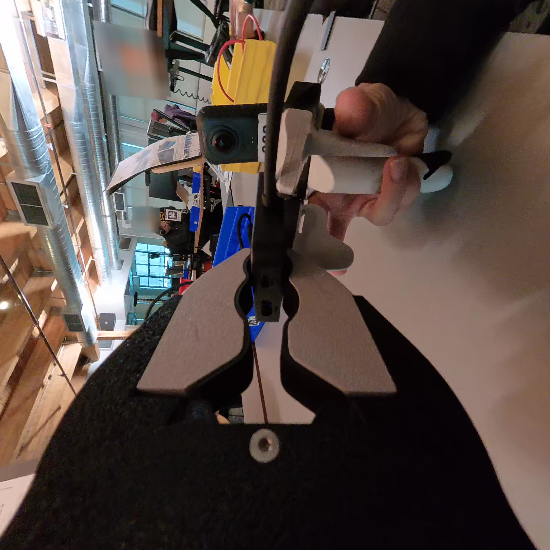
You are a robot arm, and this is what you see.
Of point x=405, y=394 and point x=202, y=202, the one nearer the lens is point x=405, y=394.
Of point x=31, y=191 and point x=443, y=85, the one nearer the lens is point x=443, y=85.
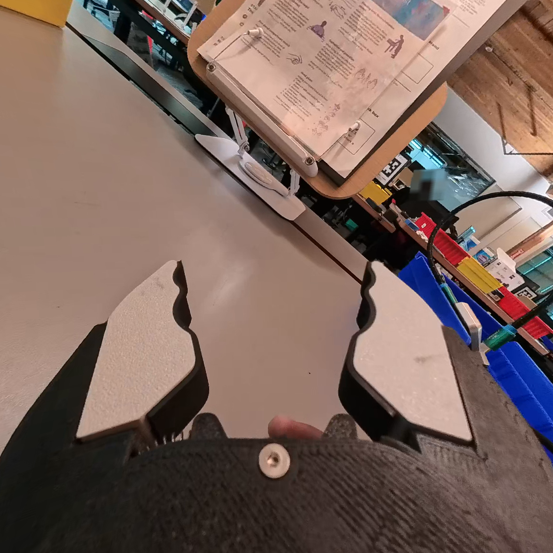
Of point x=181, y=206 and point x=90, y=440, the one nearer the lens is point x=90, y=440.
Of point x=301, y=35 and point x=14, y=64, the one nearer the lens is point x=14, y=64.
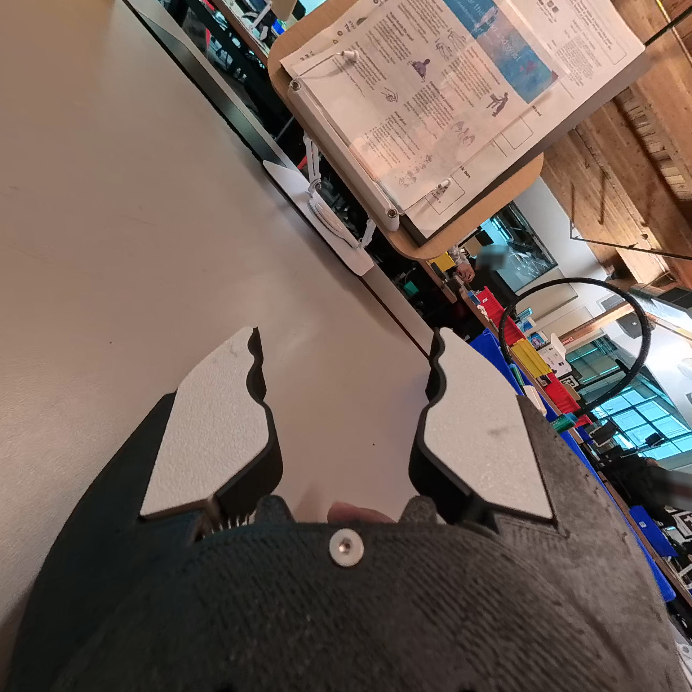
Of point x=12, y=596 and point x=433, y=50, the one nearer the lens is point x=12, y=596.
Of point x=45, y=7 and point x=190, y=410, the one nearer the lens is point x=190, y=410.
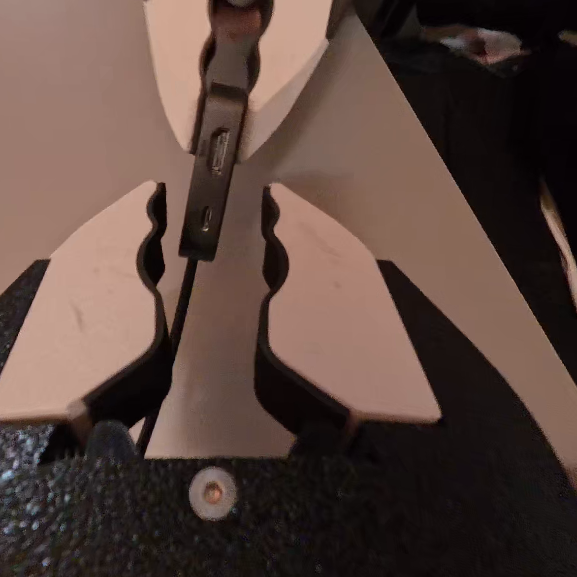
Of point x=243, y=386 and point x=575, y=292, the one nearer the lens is point x=243, y=386.
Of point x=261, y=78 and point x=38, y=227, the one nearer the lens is point x=261, y=78.
